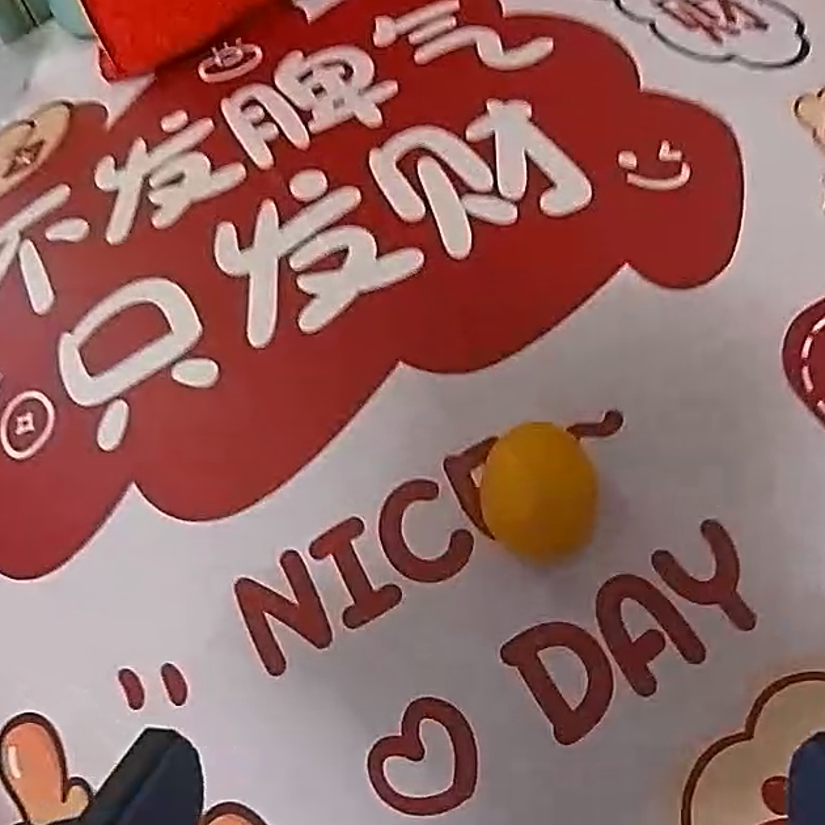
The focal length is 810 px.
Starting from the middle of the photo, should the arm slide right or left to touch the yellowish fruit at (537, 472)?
right
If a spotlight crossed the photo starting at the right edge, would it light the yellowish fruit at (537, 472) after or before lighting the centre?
before
